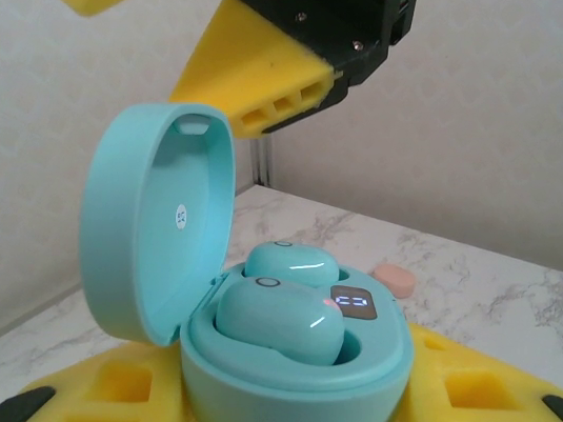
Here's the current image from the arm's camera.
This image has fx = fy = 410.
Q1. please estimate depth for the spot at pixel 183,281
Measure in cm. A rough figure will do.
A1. 8 centimetres.

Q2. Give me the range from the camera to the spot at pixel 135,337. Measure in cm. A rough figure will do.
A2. 6 centimetres.

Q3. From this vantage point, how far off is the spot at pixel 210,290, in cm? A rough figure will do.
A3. 8 centimetres.

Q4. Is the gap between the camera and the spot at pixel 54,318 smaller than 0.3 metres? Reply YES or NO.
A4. NO.

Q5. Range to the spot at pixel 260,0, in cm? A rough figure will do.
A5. 16 centimetres.

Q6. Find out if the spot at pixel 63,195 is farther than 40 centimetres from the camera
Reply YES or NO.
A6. YES.

